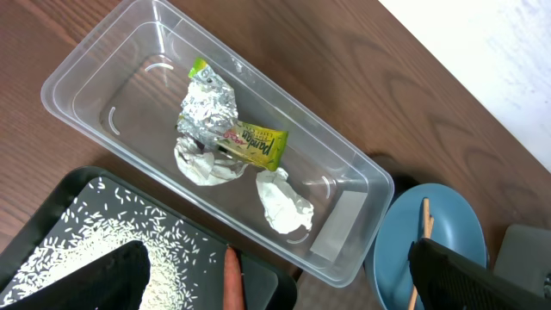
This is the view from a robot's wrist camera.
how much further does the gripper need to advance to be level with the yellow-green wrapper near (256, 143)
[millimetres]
225 millimetres
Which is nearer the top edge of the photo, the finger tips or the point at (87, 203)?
The point at (87, 203)
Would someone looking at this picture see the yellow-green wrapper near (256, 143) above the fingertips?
Yes
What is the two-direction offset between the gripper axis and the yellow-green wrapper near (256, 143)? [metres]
Left by 0.023 metres and down by 0.057 metres
